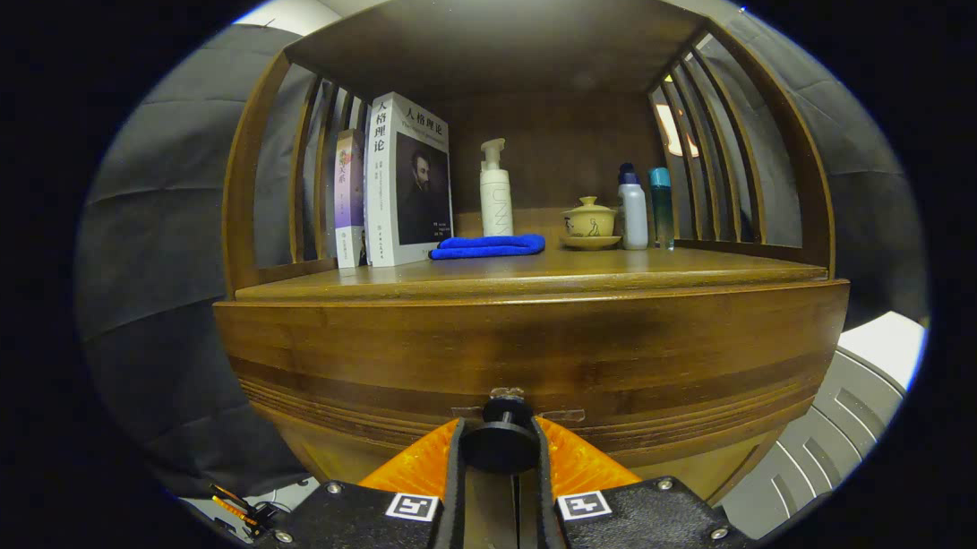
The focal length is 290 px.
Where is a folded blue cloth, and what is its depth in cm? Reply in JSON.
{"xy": [488, 246], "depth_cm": 37.6}
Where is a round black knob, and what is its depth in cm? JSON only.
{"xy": [499, 442], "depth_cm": 12.5}
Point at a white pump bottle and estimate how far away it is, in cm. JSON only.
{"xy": [495, 192], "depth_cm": 40.5}
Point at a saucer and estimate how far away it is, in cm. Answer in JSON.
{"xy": [591, 243], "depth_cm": 38.1}
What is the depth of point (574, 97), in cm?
43.3
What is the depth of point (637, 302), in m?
0.146
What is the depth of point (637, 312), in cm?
14.7
